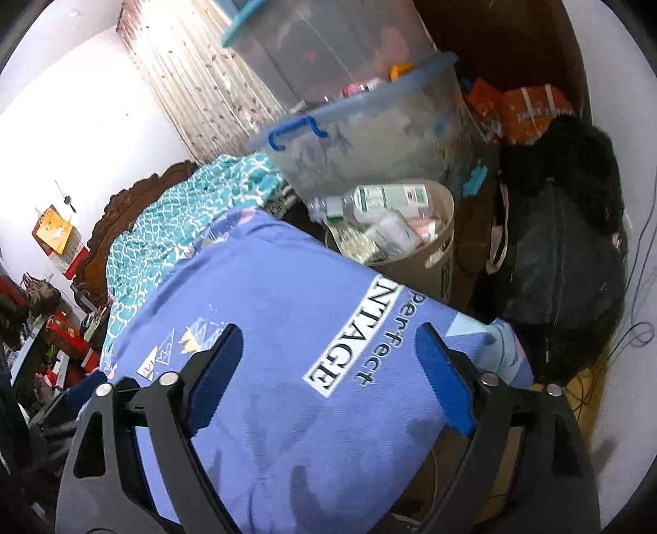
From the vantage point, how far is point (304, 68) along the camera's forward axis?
0.417 metres

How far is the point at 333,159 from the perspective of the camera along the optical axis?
1.633ft

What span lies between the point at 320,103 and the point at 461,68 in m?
0.883

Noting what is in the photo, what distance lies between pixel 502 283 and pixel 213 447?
1.967 feet

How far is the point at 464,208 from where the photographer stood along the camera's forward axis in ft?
2.000

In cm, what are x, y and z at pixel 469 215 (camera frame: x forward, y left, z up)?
(58.5, -37.3, 13.3)

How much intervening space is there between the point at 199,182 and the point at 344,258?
2.036 metres

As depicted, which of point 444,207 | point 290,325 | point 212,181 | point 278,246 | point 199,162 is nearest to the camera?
point 290,325

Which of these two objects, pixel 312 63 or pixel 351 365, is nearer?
pixel 351 365

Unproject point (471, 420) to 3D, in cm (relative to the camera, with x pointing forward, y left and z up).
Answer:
(5.7, -4.3, -4.7)

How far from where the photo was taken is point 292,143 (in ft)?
1.695

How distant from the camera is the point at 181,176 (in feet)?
6.970

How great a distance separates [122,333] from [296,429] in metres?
0.718

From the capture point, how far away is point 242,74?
113.0 cm

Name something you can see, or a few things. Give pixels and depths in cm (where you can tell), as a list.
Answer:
- bottle (382,201): 38.3 cm
- orange bag (530,111)
- black bag (567,247)

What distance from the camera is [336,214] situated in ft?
1.360

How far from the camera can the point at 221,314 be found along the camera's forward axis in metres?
0.386

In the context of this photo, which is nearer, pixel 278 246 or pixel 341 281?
pixel 341 281
